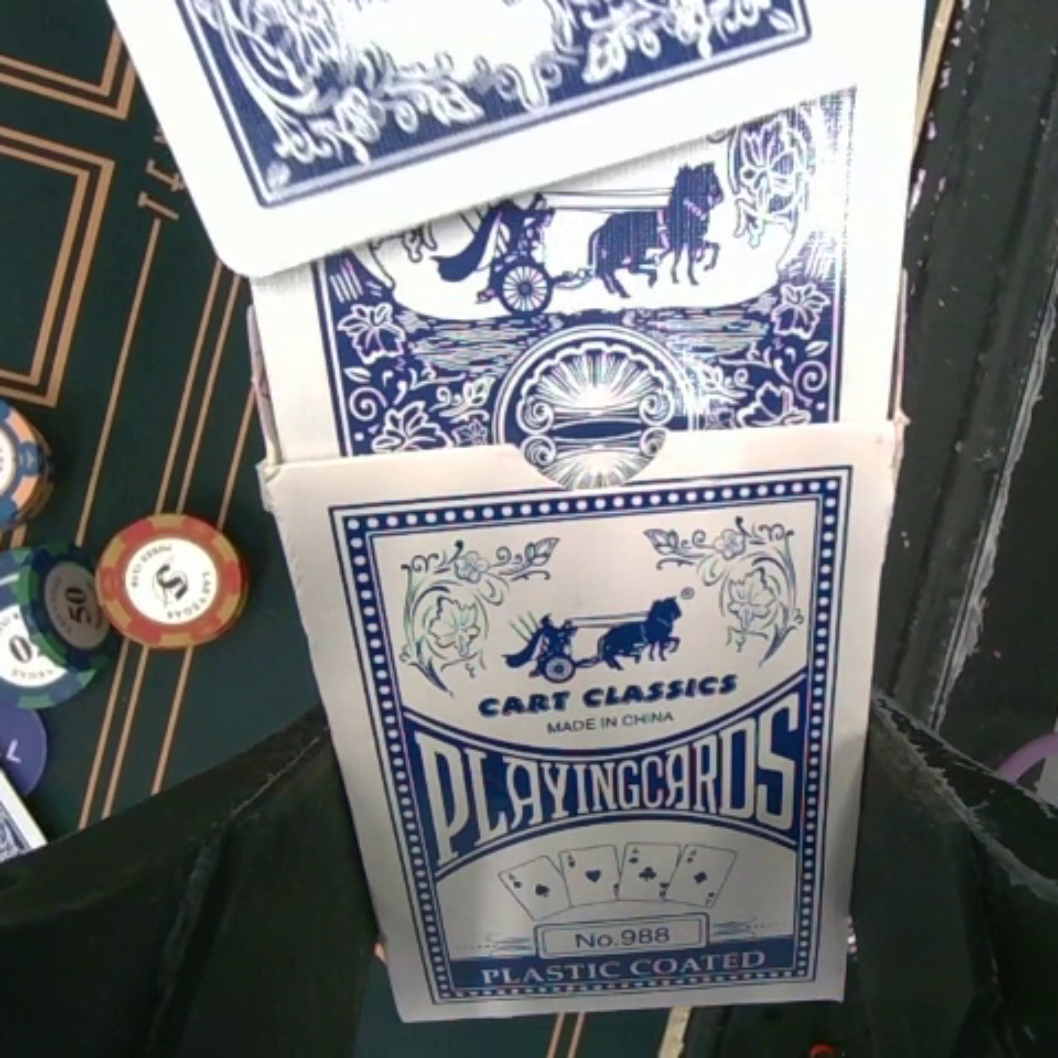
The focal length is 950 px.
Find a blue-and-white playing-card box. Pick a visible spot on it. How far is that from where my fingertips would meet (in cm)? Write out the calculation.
Where the fingertips would meet: pixel (618, 693), depth ~ 14.8 cm
Blue-and-white playing-card box: pixel (594, 649), depth ~ 10.6 cm
Forward = object depth - fingertip depth = 10.6 - 14.8 = -4.2 cm
Right of the fingertips ~ 0.0 cm
Down from the fingertips ~ -1.2 cm
Total distance = sqrt(forward**2 + right**2 + down**2) = sqrt((-4.2)**2 + 0.0**2 + (-1.2)**2) = 4.4 cm
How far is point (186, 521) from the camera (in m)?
0.280
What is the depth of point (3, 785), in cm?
29.1
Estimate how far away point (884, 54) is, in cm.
8.6
